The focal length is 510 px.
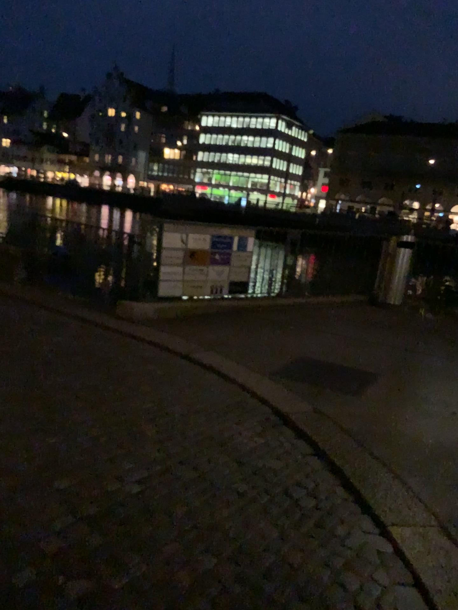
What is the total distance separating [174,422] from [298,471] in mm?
914

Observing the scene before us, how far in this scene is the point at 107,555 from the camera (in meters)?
2.01

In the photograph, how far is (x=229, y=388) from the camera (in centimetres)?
423

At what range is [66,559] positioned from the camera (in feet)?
6.38

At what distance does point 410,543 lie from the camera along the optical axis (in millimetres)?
2318

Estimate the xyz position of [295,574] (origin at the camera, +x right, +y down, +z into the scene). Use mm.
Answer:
(268, 1093, 2023)

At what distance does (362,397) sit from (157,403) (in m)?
1.67

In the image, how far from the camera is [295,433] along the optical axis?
345 centimetres

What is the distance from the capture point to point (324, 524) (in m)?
2.40

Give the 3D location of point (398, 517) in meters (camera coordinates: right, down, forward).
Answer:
(0.84, 1.08, 2.52)

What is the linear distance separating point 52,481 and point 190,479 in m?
0.69

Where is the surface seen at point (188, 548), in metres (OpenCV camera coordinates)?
(-0.16, 1.03, 2.10)

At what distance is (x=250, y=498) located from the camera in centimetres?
256

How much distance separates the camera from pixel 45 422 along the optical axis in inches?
122

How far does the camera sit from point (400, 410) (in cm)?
394
